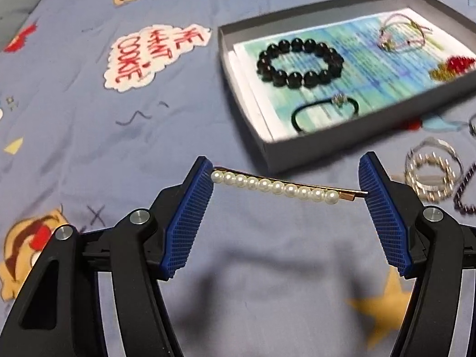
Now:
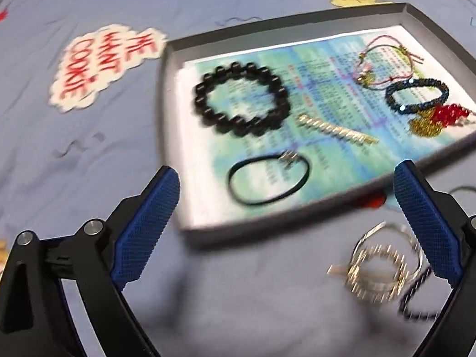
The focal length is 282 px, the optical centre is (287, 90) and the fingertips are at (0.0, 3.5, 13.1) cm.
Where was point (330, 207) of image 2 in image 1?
[380, 130]
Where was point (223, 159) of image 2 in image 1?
[285, 106]
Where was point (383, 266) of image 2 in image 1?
[433, 172]
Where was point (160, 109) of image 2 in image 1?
[224, 75]
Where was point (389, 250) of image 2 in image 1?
[434, 159]
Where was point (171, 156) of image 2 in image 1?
[243, 106]
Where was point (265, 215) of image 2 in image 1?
[329, 130]
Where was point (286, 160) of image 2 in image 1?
[338, 103]
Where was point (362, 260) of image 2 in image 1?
[414, 167]
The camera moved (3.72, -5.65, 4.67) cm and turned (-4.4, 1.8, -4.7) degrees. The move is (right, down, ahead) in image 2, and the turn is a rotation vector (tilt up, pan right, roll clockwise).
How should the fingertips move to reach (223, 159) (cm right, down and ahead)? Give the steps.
In image 1: (285, 106)
Lens distortion: small
Without the rotation = (285, 106) rotated by (4.4, -1.8, 4.7) degrees = (276, 84)
Shift in y = 84 - 159 = -75 px
Pixels from centre = 84 - 90 = -6 px
Depth = (focal length * move down - pixels from centre * move ahead) / shift = (282 * (-5.65) - (-6) * 4.67) / (-75) = (-1593.3 - (-28.02)) / (-75) = -1565.28 / (-75) = 20.9 cm
Right of the camera ≈ -4.9 cm
Down from the camera ≈ 5.3 cm
Offset = (right, down, depth) - fingertips = (-4.9, 5.3, 20.9) - (0.0, 3.5, 13.1) = (-4.9, 1.8, 7.8) cm
Between the fingers? no
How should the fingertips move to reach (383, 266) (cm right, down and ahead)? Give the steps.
In image 1: (433, 172)
Lens distortion: too large to triangulate
Estimated depth ≈ 14.4 cm
Right of the camera ≈ 6.1 cm
Down from the camera ≈ 11.1 cm
Offset = (right, down, depth) - fingertips = (6.1, 11.1, 14.4) - (0.0, 3.5, 13.1) = (6.1, 7.6, 1.3) cm
Between the fingers? no
